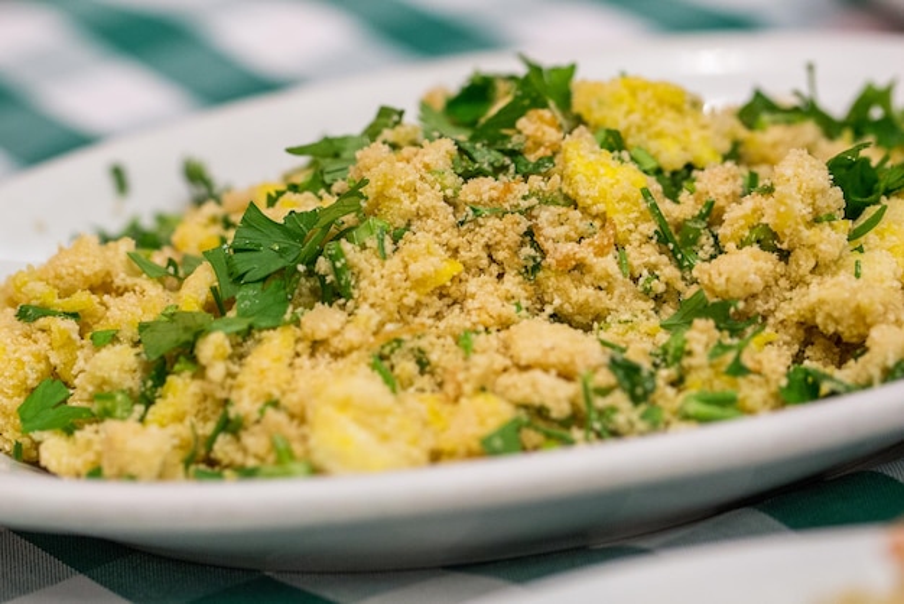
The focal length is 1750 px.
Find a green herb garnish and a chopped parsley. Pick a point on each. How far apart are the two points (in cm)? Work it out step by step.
Green herb garnish: pixel (51, 409), depth ≈ 36.1 cm
Chopped parsley: pixel (669, 236), depth ≈ 37.7 cm
Offset in the image plane ≈ 13.5 cm
Depth offset = 37.7 - 36.1 = 1.6 cm
Total distance = sqrt(offset in the image plane^2 + depth offset^2) = sqrt(13.5^2 + 1.6^2) = 13.6 cm
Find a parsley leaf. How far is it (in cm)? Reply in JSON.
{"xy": [285, 237], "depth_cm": 37.2}
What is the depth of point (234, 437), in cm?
34.1
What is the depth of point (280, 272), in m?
0.368
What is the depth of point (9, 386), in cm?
37.1
